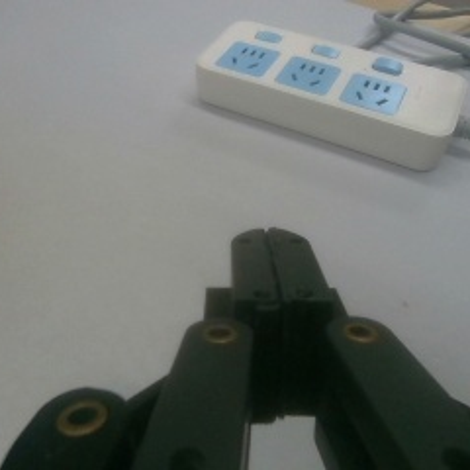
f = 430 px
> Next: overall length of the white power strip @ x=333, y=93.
160 millimeters.
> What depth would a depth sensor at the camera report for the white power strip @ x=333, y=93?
257 millimeters.
